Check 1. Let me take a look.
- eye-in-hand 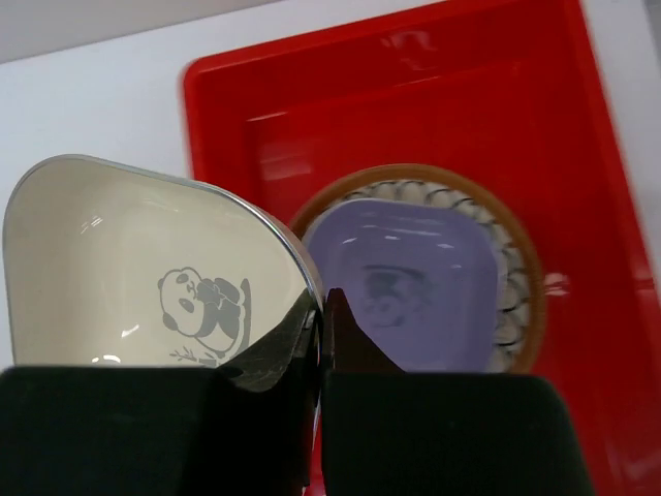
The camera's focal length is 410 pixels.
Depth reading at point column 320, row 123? Around 36.3 cm.
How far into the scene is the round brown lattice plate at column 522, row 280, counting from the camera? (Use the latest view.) Around 30.1 cm.
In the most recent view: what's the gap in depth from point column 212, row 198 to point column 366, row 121 Around 19.8 cm.
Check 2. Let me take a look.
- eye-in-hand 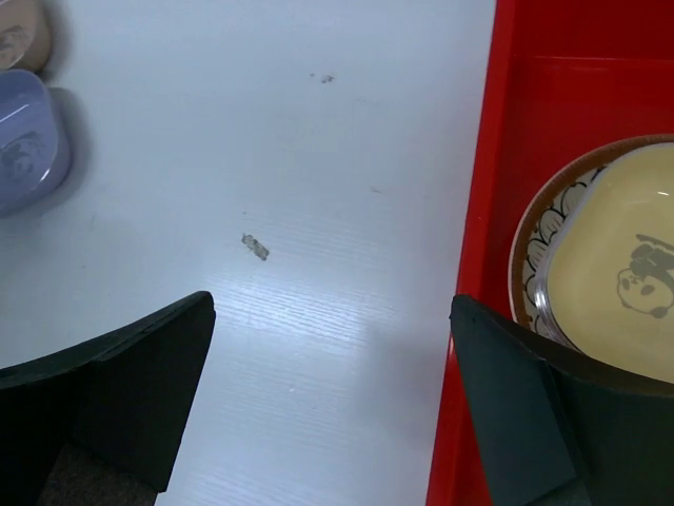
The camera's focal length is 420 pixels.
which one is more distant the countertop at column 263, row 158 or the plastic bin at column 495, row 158 The countertop.
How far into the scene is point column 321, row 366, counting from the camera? Around 32.9 cm.
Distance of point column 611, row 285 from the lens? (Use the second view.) Around 25.5 cm.
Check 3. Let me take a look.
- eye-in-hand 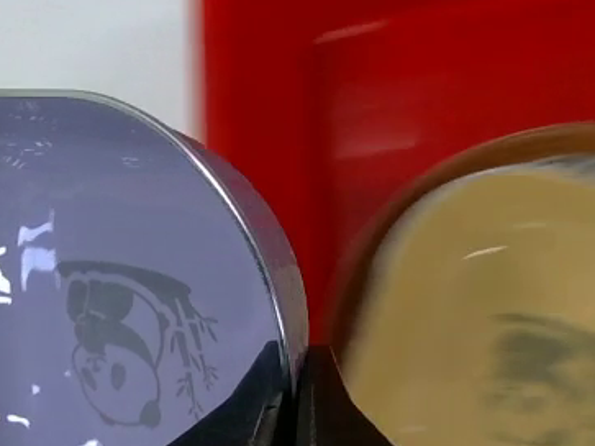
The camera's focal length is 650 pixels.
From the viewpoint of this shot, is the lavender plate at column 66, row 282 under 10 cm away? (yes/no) No.
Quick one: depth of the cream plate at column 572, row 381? Around 22.3 cm.
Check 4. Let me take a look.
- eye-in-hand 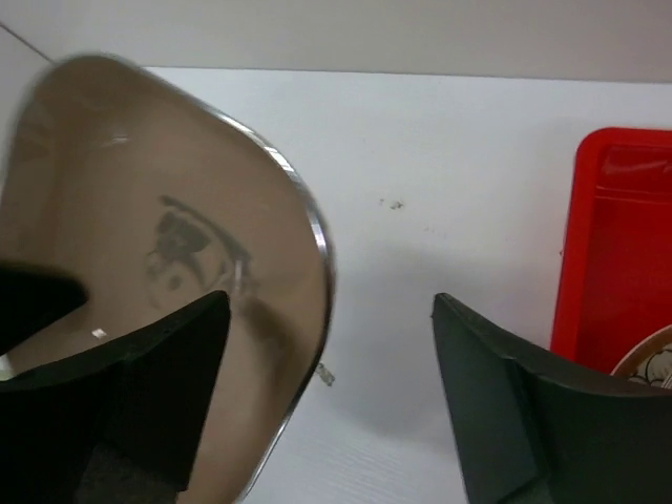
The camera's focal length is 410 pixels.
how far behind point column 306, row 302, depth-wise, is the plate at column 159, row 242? Around 3.4 cm.
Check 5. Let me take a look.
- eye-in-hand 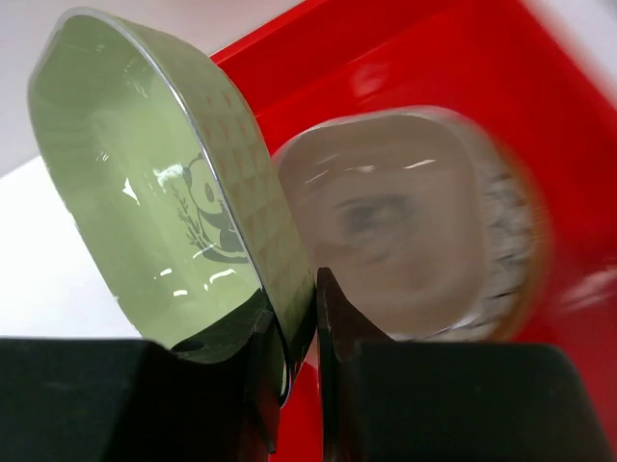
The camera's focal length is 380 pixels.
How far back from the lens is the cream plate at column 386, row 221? Around 26.2 cm.
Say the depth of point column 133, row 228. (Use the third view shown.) Around 16.7 cm.
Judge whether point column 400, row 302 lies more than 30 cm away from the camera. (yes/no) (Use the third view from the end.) No.
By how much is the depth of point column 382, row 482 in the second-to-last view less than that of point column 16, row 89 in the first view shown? 8.0 cm.
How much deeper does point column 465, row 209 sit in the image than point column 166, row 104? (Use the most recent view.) Around 6.2 cm.
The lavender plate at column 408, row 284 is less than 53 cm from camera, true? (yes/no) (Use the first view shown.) Yes.
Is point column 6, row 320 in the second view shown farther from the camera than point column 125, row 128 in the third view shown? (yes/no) Yes.
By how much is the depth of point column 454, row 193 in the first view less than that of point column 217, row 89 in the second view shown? 8.6 cm.
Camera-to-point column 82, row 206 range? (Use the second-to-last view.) Around 17.6 cm.
